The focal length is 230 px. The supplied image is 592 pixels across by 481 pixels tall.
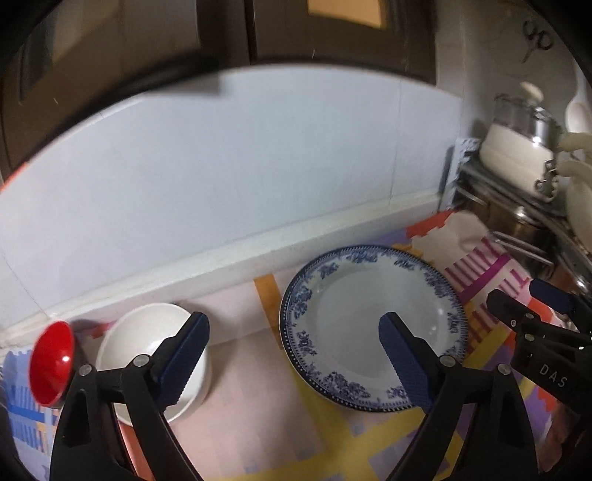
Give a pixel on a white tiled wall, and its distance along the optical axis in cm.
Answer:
[222,167], 20.2 cm

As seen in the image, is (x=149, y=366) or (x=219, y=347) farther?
(x=219, y=347)

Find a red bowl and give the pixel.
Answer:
(52, 359)

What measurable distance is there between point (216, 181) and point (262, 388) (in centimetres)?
20.5

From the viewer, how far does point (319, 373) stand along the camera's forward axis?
0.183 metres

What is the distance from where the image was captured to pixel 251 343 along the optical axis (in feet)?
0.724

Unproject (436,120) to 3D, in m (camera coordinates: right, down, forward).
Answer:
(0.225, -0.206, 0.260)

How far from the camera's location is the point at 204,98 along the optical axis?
155 millimetres

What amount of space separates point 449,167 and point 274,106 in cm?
34.9

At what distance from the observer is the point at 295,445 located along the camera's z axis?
14.1cm

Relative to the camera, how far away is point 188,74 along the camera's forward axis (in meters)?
0.140

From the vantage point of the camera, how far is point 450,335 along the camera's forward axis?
0.193 m

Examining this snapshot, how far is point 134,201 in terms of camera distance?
181mm

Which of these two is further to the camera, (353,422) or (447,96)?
(447,96)

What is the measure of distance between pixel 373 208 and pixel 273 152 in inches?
6.81

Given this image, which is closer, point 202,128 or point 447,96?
point 202,128

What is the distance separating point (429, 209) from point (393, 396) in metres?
0.321

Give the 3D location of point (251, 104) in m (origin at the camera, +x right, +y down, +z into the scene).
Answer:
(-0.038, -0.136, 0.175)

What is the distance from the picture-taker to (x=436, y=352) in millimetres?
185

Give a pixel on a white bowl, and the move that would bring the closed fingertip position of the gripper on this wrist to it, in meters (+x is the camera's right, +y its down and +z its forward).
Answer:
[148,333], offset (-0.155, 0.053, 0.066)
